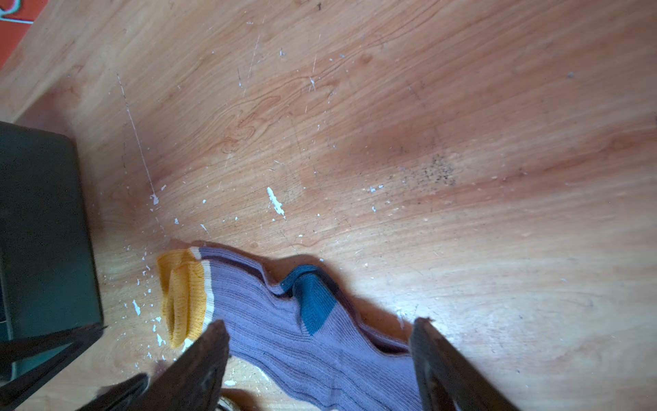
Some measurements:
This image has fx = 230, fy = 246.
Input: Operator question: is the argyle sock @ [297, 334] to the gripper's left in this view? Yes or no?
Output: yes
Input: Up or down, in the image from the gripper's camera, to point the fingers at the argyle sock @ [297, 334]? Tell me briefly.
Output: Move the hand down.
